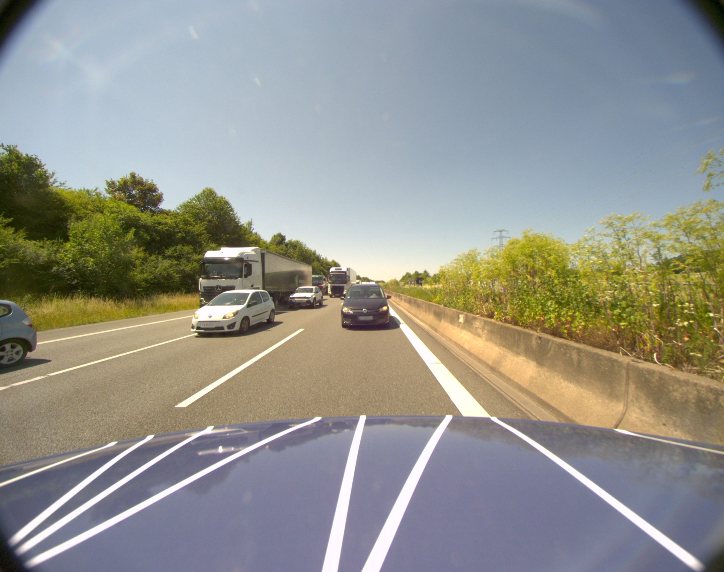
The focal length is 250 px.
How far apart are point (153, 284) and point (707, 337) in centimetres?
2708

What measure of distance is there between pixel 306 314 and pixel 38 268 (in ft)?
51.1

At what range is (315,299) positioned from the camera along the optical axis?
1818 centimetres

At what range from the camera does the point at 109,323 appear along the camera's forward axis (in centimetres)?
1267

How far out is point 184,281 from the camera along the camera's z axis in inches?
950

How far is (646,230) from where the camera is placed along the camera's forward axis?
249 cm

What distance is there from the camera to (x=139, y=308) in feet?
52.2

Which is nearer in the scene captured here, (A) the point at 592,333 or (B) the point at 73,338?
(A) the point at 592,333

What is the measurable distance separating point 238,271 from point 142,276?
10260mm

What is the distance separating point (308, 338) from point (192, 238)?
28455 mm

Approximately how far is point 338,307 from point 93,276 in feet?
50.8

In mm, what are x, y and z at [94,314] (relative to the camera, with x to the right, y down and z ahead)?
(-14071, 1349, 13310)

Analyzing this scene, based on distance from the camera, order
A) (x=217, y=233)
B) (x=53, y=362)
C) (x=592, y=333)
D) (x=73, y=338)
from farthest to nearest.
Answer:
(x=217, y=233), (x=73, y=338), (x=53, y=362), (x=592, y=333)

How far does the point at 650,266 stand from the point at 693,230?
582 millimetres

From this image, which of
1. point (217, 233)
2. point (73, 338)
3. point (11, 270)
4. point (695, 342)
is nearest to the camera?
point (695, 342)

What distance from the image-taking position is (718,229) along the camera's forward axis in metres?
2.04

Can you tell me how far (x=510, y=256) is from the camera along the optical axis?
4913mm

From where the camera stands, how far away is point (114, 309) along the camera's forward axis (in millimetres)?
14139

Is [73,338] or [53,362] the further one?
[73,338]

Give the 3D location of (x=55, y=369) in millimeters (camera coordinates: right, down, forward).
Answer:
(-6748, 1761, 5577)

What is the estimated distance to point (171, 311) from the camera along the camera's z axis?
17.1 meters

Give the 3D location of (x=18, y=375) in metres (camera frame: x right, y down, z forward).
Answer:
(-7.12, 1.78, 5.25)

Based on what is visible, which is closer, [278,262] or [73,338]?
[73,338]
